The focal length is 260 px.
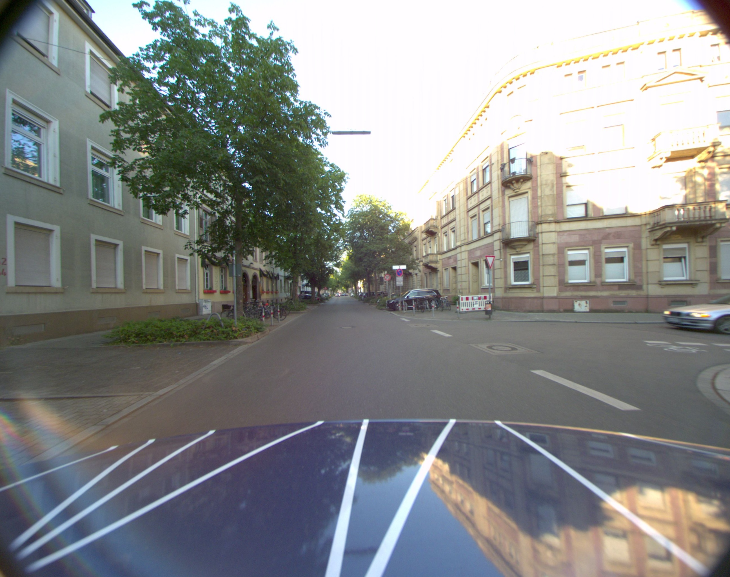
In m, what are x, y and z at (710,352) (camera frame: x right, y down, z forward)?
(8.61, 1.51, 6.41)

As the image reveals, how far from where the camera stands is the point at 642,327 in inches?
407

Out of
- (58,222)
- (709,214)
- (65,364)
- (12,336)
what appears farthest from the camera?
(709,214)

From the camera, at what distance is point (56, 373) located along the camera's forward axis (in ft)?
18.5

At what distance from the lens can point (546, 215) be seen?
14.3 meters

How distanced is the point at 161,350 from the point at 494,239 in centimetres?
1783

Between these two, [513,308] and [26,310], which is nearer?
[26,310]

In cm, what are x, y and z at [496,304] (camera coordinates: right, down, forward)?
(840, 82, 1654)

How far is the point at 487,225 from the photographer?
18204mm

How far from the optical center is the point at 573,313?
46.0ft

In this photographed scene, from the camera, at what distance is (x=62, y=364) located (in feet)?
20.5

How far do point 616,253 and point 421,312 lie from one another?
11.2m

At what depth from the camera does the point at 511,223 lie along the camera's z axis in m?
15.5

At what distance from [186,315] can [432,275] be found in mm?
22421

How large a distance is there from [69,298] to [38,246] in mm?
1867

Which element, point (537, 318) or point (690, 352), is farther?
point (537, 318)

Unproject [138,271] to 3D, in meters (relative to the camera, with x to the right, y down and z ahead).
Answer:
(-10.88, -0.94, 12.27)

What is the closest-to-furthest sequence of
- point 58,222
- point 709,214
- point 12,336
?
point 12,336
point 58,222
point 709,214

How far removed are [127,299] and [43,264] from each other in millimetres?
3315

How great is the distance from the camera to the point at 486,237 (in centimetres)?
1775

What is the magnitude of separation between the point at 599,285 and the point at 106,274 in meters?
23.6

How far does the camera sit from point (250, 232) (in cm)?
1187

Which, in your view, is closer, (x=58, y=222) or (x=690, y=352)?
(x=690, y=352)
